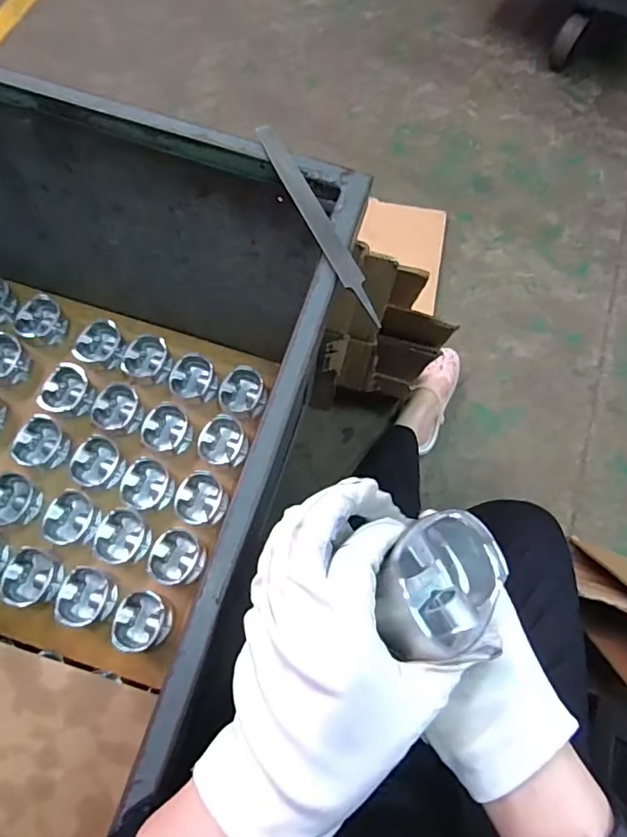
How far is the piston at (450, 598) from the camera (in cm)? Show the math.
Opposite edges: (443, 510), (443, 667)
True span ≈ 8.6 cm
Apparent span = 667 - 510 = 157 px
Focal length ≈ 520 px
Distance from the camera = focal length * true span / apparent span = 520 * 8.6 / 157 = 28.5 cm
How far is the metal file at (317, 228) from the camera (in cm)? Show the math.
Opposite edges: (259, 126), (380, 326)
True span ≈ 21.2 cm
Apparent span = sqrt((380 - 259)^2 + (326 - 126)^2) = 234 px
Distance from the camera = focal length * true span / apparent span = 520 * 21.2 / 234 = 47.1 cm
